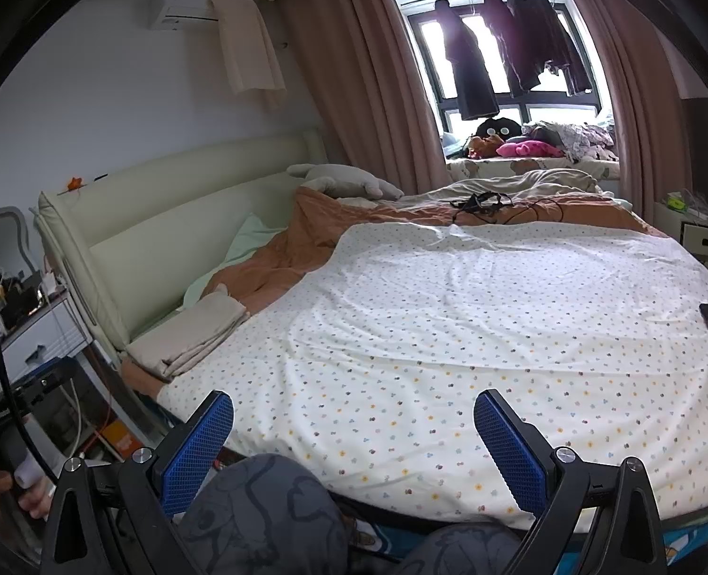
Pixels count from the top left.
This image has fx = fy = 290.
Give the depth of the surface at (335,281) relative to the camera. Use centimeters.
about 84 cm
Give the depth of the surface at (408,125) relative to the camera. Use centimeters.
about 159 cm
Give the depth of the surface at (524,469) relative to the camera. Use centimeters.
about 6 cm
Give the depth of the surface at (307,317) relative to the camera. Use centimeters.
about 65 cm
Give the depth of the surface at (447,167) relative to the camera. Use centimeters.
about 169 cm
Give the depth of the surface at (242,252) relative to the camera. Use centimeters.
about 123 cm
